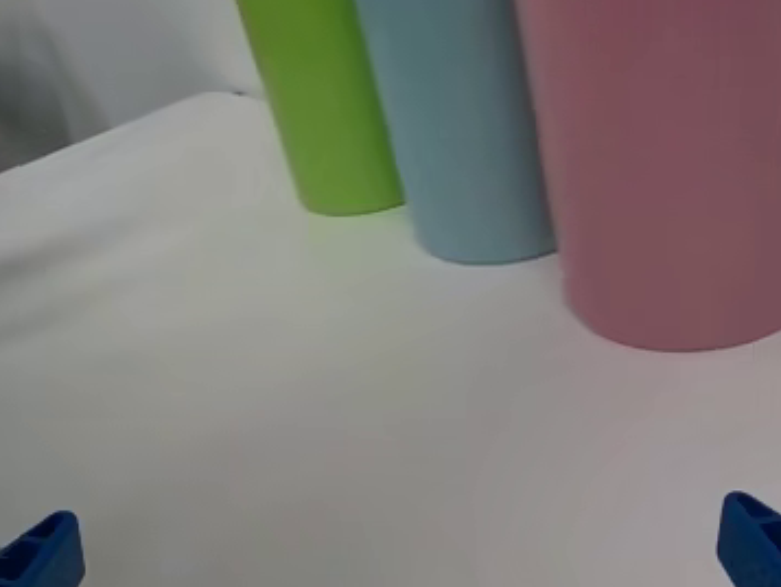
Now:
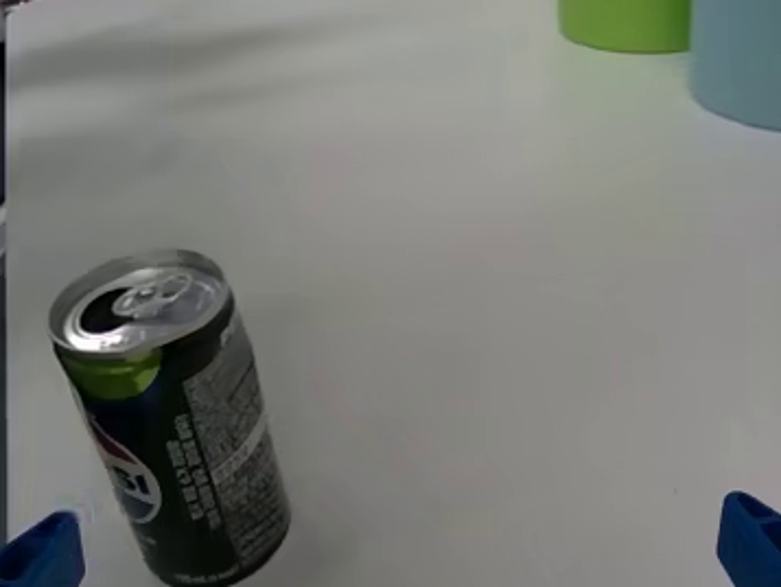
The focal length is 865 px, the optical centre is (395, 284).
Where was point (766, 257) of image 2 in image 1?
[494, 386]
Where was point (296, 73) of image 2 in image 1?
[65, 294]
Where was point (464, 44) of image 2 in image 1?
[218, 233]
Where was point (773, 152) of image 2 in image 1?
[489, 285]
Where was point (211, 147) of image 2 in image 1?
out of view
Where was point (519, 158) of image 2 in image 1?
[281, 339]
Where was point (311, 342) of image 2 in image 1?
[121, 570]
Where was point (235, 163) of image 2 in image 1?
[20, 403]
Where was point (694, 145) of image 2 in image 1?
[426, 293]
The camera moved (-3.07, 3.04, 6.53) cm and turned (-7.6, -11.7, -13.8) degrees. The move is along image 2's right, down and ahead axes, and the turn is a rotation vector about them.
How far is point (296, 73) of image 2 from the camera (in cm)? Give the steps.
In image 1: (65, 294)
Lens distortion: small
With the camera's turn undone = (65, 294) rotated by (7.6, 11.7, 13.8) degrees = (271, 127)
Shift in y = 127 − 73 = 54 px
Pixels from centre = 127 − 284 = -157 px
Depth = (focal length × move down − pixels from centre × move ahead) / shift = (865 × 3.04 − (-157) × 6.53) / 54 = (2629.6 − (-1025.21)) / 54 = 3654.81 / 54 = 67.7 cm
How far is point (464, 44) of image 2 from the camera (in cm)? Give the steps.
In image 1: (218, 233)
Lens distortion: small
With the camera's turn undone = (218, 233) rotated by (7.6, 11.7, 13.8) degrees = (425, 99)
Shift in y = 99 − 44 = 55 px
Pixels from centre = 99 − 284 = -185 px
Depth = (focal length × move down − pixels from centre × move ahead) / shift = (865 × 3.04 − (-185) × 6.53) / 55 = (2629.6 − (-1208.05)) / 55 = 3837.65 / 55 = 69.8 cm
